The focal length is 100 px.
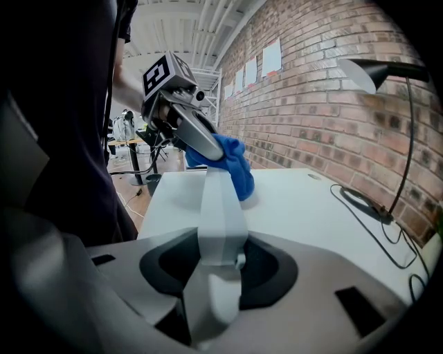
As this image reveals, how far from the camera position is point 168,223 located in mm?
118

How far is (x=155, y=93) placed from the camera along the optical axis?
10.7 centimetres

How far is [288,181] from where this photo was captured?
0.271 meters

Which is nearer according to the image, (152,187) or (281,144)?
(281,144)

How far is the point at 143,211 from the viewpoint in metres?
1.007

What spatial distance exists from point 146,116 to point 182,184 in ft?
0.462

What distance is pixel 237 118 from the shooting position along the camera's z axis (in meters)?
1.094

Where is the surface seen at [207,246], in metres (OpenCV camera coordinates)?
(-0.010, 0.054, 0.070)

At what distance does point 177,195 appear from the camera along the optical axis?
6.88 inches

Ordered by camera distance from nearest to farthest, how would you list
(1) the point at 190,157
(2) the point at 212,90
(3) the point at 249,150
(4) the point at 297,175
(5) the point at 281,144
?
(1) the point at 190,157, (4) the point at 297,175, (5) the point at 281,144, (3) the point at 249,150, (2) the point at 212,90

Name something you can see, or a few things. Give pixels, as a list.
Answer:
- power strip (365,204)

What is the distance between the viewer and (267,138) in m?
0.680

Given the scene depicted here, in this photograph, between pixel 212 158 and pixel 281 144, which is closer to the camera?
pixel 212 158

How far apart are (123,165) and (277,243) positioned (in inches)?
131.01

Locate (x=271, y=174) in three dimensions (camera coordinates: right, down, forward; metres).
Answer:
(0.157, -0.002, 0.307)

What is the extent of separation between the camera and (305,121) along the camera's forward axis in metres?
0.406

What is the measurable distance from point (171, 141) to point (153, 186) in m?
1.322

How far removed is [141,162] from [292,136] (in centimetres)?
309.0
